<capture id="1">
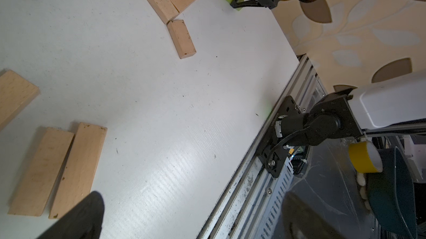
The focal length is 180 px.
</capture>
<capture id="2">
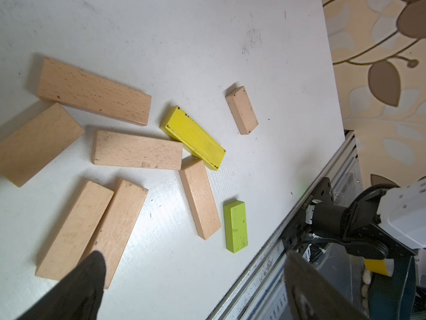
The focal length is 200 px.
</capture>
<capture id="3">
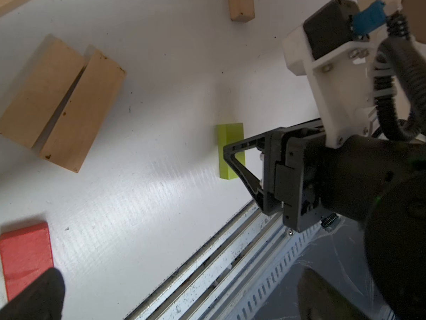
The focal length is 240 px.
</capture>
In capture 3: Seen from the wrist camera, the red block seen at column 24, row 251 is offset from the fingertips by 107 mm to the left.
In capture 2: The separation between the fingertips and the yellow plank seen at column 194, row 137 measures 149 mm.
